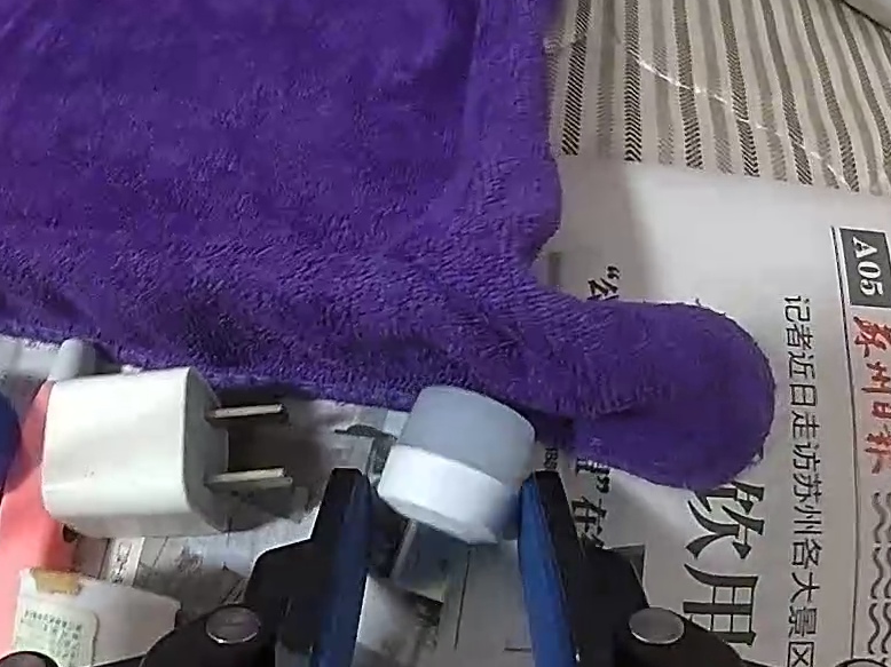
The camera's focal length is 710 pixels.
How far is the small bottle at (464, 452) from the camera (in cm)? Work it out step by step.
Real span ~ 2.4 cm
Edges: (434, 528), (487, 397)
Span in the image = sqrt((487 - 434)**2 + (528 - 397)**2) = 141 px
Depth = focal length * real span / span in the image = 710 * 2.4 / 141 = 12.1 cm
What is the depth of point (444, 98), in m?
0.174
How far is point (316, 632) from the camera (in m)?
0.076
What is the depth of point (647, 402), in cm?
11.1
